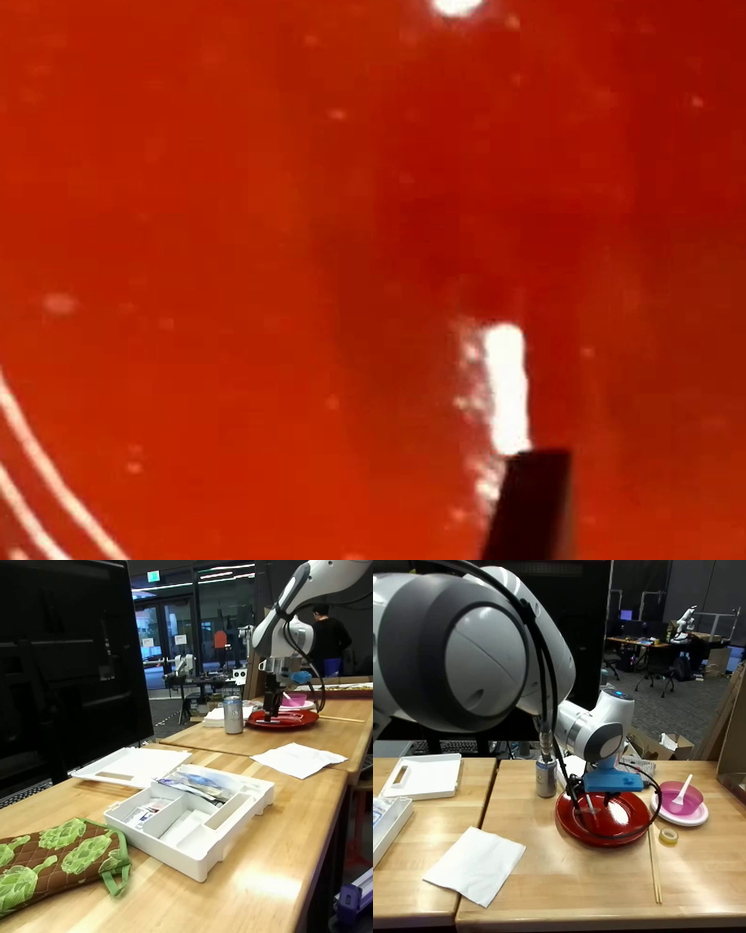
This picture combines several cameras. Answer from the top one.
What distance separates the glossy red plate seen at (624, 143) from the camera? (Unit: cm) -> approximately 15.0 cm
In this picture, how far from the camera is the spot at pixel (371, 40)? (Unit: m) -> approximately 0.149 m
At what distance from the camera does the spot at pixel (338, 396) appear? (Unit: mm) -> approximately 168 mm
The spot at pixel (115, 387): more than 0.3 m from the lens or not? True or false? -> false
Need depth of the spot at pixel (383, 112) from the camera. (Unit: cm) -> approximately 15.2 cm
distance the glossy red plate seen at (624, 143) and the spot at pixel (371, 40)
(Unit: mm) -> approximately 29 mm
